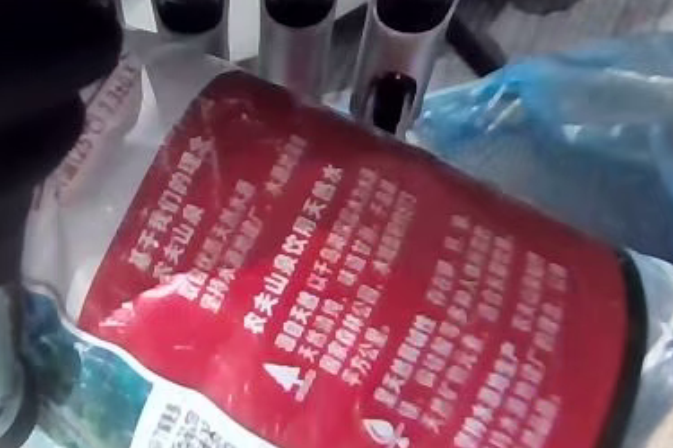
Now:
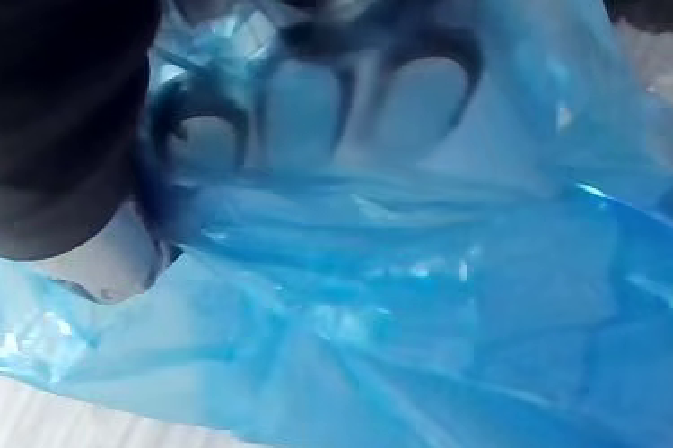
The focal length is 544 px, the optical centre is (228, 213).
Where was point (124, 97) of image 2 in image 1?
on the gripper
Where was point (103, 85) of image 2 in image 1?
on the gripper
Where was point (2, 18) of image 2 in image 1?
on the gripper
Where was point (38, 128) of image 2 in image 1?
on the gripper
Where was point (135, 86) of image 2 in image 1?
on the gripper
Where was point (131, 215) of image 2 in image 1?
on the gripper
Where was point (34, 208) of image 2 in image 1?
on the gripper
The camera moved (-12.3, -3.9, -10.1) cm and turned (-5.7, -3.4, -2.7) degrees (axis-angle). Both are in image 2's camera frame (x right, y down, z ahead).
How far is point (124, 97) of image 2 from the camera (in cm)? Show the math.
Match in image 1: it moves with the camera, so can't triangulate
Depth ≈ 6.3 cm
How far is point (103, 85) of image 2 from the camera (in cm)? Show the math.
Match in image 1: it moves with the camera, so can't triangulate
Depth ≈ 5.8 cm
